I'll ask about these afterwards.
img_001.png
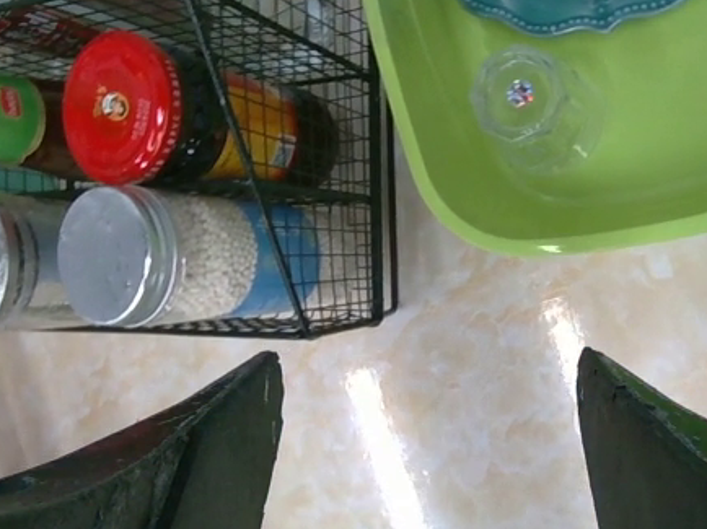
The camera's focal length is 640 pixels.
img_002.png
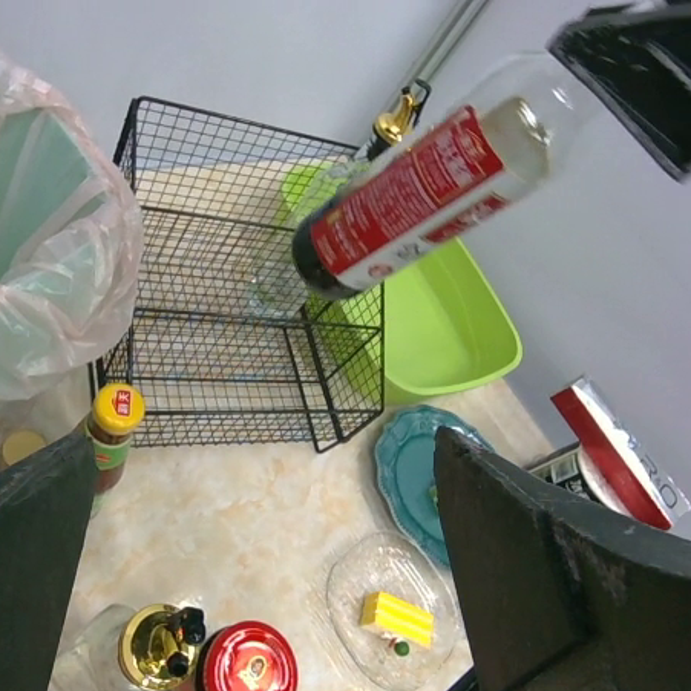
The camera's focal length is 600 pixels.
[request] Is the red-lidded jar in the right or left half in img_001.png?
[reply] left
